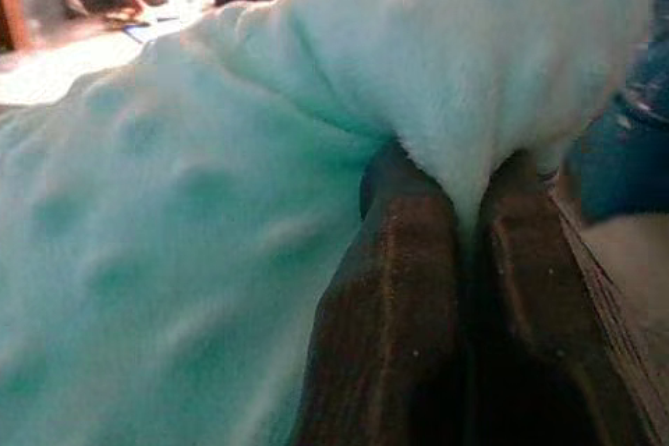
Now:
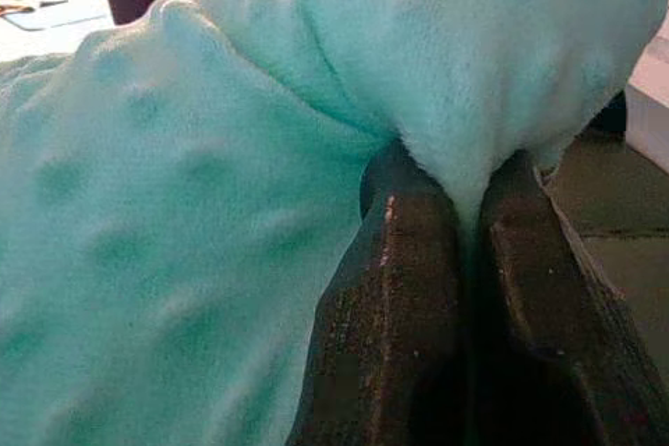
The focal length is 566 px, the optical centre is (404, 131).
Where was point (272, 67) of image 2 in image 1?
moved
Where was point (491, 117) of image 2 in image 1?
moved
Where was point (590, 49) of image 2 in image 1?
moved
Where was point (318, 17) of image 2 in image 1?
moved
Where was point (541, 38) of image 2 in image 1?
moved
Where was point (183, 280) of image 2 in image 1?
moved
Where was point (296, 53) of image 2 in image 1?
moved
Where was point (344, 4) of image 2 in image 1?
moved
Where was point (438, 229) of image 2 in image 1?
on the gripper
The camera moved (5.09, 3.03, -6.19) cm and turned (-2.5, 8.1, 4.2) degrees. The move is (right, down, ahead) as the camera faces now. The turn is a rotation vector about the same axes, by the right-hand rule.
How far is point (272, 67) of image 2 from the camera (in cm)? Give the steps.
In image 1: it moved, so can't triangulate
Depth by eye ~ 10.7 cm
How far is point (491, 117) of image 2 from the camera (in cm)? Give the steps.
In image 1: it moved, so can't triangulate
Depth by eye ~ 8.1 cm
